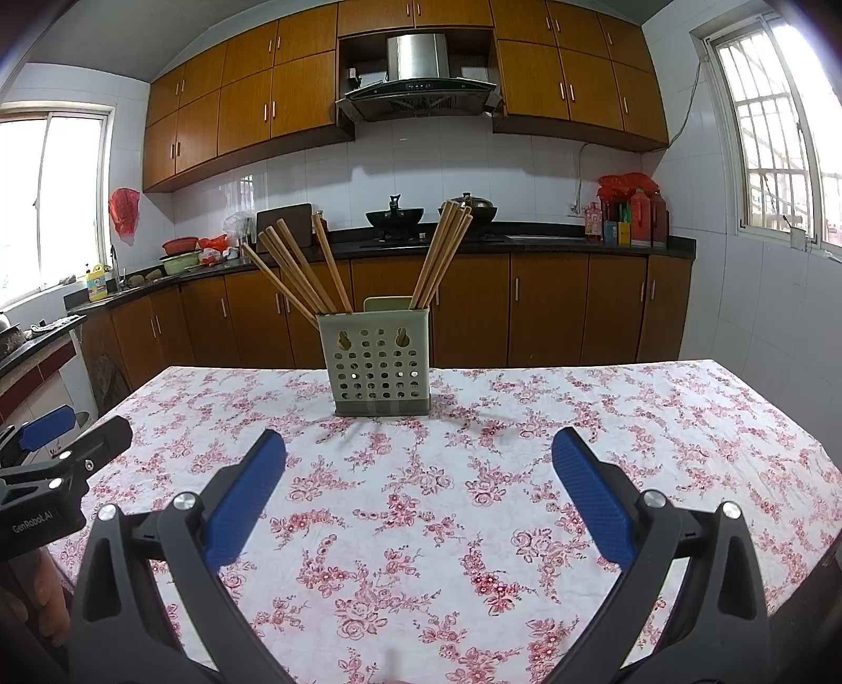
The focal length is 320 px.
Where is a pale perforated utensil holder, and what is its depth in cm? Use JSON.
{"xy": [378, 348], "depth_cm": 38.5}
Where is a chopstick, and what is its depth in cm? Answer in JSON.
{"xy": [448, 210], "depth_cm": 29.3}
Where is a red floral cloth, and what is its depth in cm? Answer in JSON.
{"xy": [428, 549], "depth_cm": 22.6}
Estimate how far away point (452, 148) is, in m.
1.78
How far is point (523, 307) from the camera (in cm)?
153.5
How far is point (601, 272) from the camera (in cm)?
144.3
